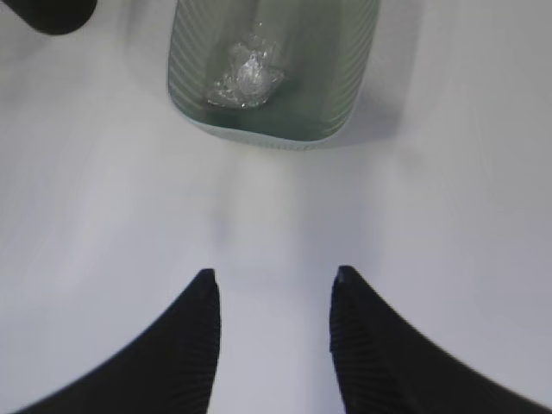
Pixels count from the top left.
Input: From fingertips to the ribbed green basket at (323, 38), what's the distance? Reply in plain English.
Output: From the end effector fingertips to the ribbed green basket at (323, 38) it is 14 in.
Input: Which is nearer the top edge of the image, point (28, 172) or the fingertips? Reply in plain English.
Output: Point (28, 172) is nearer the top of the image than the fingertips.
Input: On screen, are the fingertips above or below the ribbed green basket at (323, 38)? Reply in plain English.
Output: The fingertips appear below the ribbed green basket at (323, 38) in the picture.
